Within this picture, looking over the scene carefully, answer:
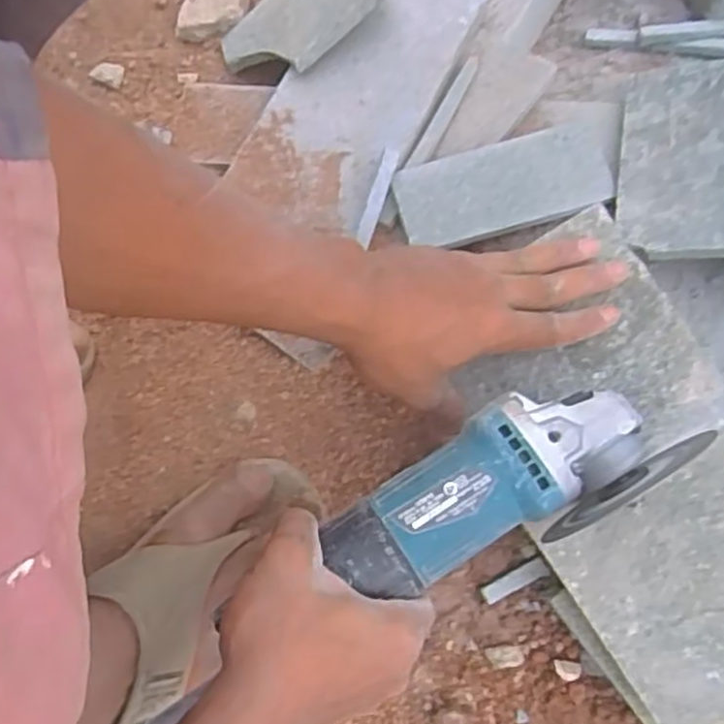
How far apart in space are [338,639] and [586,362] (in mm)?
238

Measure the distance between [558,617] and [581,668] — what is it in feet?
0.11

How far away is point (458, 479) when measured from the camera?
15.17 inches

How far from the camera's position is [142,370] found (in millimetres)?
580

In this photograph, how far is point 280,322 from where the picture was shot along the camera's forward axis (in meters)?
0.36

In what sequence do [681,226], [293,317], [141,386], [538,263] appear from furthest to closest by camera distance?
[141,386]
[681,226]
[538,263]
[293,317]

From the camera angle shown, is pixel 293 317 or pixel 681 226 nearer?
pixel 293 317

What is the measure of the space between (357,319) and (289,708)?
0.613 ft

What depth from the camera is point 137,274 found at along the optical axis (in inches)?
11.53

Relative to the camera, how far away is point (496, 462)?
38.6 cm

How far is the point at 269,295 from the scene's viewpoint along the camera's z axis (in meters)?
0.34

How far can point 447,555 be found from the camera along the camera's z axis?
1.257 feet

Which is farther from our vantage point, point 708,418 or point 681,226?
point 681,226

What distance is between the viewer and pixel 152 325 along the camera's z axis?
1.969 ft

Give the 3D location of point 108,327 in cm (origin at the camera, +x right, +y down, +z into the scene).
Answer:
(-21.9, -3.0, 62.6)

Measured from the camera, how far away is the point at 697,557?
0.46 m

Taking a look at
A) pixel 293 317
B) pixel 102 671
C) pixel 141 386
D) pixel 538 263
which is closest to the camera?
pixel 293 317

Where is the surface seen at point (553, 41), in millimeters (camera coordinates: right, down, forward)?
(163, -275, 656)

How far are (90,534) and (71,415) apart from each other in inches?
13.88

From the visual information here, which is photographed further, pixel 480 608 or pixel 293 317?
pixel 480 608

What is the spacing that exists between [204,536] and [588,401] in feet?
0.78

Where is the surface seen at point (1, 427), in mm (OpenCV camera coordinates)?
(-71, 13, 140)

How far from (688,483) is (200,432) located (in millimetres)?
324
